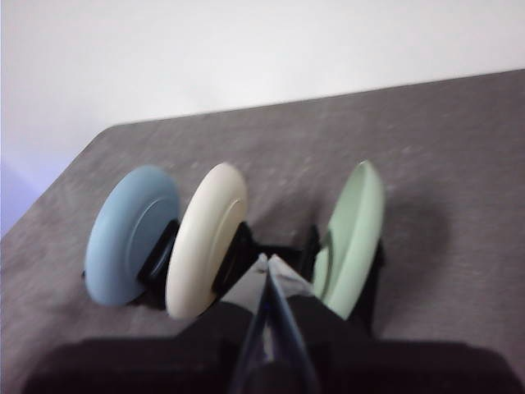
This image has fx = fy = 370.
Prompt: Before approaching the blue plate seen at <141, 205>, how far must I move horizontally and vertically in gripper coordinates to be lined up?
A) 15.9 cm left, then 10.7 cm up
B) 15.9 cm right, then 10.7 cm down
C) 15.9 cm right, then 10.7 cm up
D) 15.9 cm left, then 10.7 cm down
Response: D

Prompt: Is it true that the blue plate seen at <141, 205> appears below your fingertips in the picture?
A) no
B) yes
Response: A

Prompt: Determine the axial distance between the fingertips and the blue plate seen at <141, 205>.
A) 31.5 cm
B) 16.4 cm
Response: A

